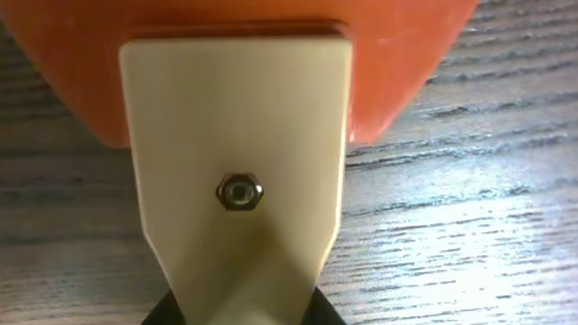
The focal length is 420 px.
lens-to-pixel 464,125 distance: 86 mm.
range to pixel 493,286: 102 mm.
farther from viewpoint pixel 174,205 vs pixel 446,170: Pixel 446,170.
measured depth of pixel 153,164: 61 mm.
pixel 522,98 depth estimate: 85 mm.
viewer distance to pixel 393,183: 89 mm.
